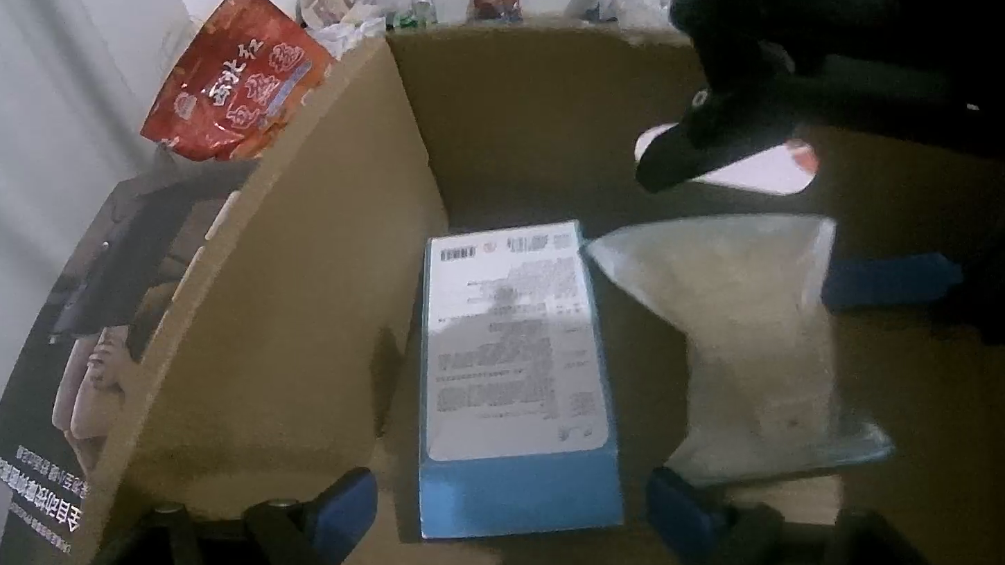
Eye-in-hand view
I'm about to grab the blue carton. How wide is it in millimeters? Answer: I'd estimate 72 millimeters.
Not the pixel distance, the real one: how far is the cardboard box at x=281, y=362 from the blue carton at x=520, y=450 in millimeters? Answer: Just about 89 millimeters.
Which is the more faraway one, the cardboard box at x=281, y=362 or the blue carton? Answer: The blue carton, I'd say.
